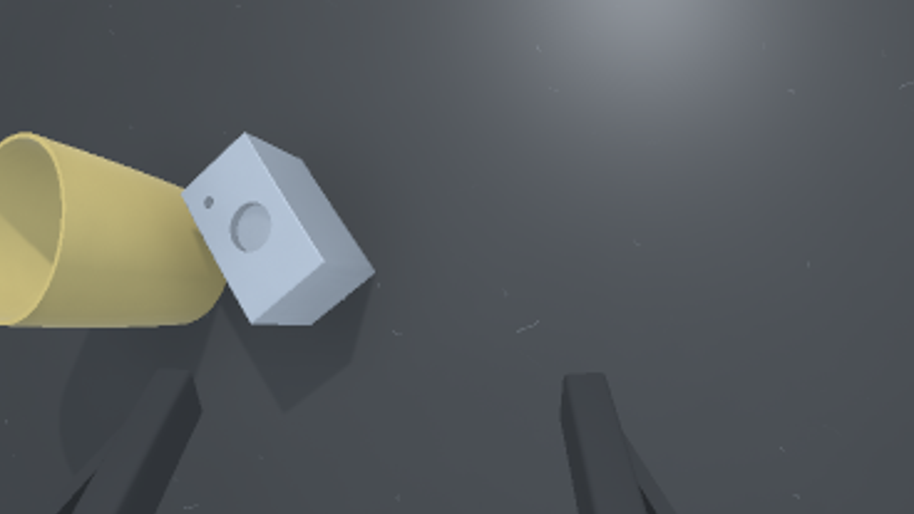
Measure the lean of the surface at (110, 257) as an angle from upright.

1 degree

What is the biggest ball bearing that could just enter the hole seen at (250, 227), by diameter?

0.8 inches

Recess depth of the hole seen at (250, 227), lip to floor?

0.2 inches

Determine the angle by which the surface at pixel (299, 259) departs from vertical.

89 degrees

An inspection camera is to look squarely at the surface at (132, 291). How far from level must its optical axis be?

2 degrees

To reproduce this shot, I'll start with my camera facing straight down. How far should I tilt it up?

17 degrees

